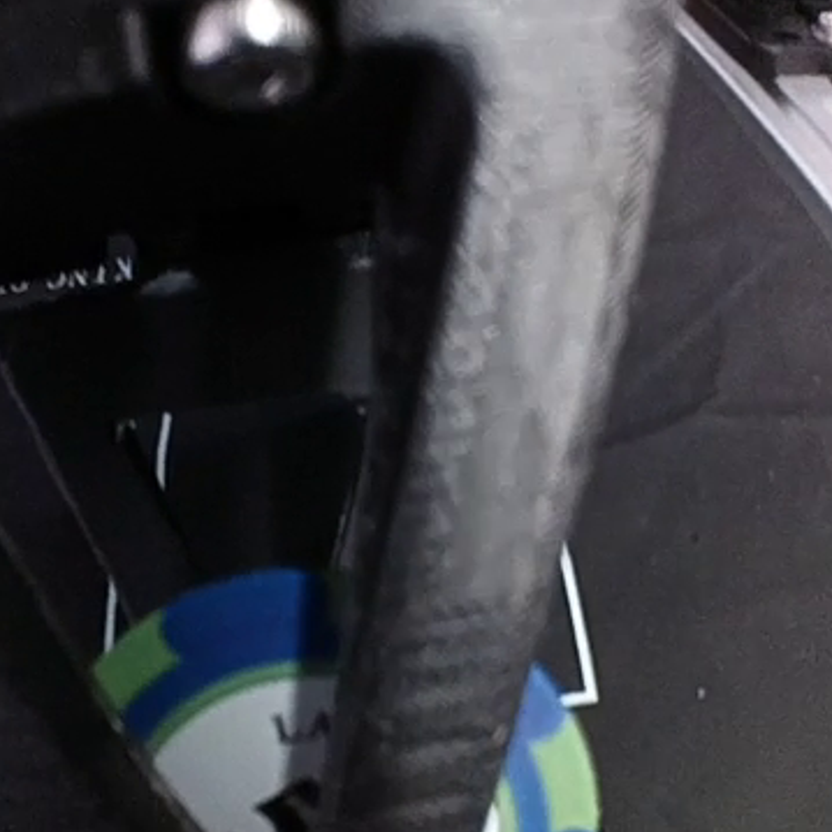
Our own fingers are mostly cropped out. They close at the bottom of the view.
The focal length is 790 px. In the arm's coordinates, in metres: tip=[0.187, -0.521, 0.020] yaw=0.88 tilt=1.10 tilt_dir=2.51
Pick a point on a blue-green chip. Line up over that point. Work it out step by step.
Blue-green chip: at (531, 823)
Where the gripper would land: (338, 816)
Gap right in the image ≈ 0.019 m
Gap up in the image ≈ -0.009 m
Image right, in the arm's axes = (cos(yaw), sin(yaw)) = (cos(0.88), sin(0.88)) = (0.637, 0.771)
Image up, in the arm's axes = (-sin(yaw), cos(yaw)) = (-0.771, 0.637)
Move = gap right · image right + gap up · image up = 0.019 · (0.637, 0.771) + (-0.009) · (-0.771, 0.637) = (0.019, 0.009) m
Goal = tip + move = (0.187, -0.521) + (0.019, 0.009) = (0.206, -0.512) m
Distance to move = √(0.019² + 0.009²) = 0.021 m
Lined up to begin with (within 0.02 m)? 0.021 ≥ 0.02, so no
